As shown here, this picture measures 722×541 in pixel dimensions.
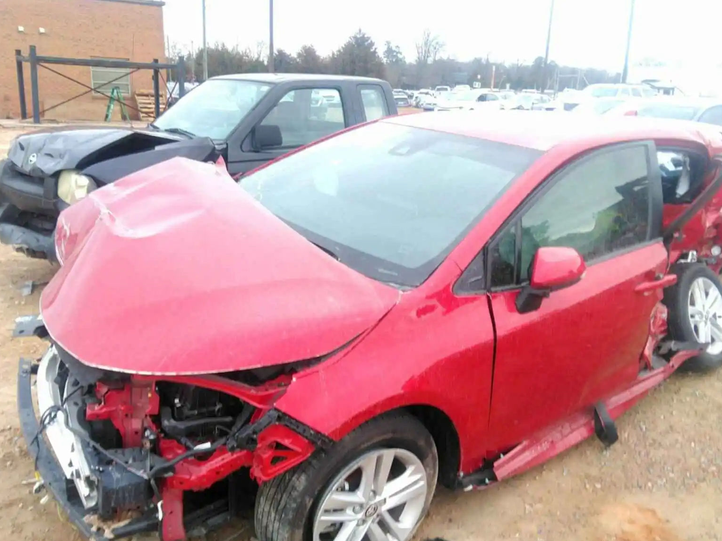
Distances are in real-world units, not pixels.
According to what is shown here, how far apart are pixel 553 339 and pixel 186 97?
5097 mm

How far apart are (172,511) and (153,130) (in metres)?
4.71

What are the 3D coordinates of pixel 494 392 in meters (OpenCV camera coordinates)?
(0.55, 0.50, 2.68)

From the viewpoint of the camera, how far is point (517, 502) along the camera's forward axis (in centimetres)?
308

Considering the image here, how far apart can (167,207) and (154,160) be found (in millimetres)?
2193

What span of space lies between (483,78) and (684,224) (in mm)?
60423

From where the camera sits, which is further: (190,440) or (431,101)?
(431,101)

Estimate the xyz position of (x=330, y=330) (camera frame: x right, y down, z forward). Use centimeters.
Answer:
(-10, 20, 222)

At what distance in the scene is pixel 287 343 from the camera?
84.1 inches

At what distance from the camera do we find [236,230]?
253cm

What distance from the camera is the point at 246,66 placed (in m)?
40.4

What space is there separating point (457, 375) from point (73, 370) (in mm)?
1402

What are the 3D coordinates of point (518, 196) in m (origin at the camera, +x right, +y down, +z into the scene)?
(0.67, -0.31, 2.74)

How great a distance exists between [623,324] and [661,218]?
73 cm

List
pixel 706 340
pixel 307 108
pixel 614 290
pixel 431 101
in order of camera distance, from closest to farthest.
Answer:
pixel 614 290 → pixel 706 340 → pixel 307 108 → pixel 431 101

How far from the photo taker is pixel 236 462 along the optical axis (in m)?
2.15

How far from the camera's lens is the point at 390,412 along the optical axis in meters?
2.42

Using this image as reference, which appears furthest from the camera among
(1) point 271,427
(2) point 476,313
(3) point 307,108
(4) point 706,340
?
(3) point 307,108

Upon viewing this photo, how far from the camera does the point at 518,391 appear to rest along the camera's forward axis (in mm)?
2783

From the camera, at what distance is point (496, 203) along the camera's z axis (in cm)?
273

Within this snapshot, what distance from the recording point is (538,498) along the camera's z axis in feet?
10.2

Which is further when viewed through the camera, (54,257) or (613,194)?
(54,257)

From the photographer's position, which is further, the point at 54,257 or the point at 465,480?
the point at 54,257
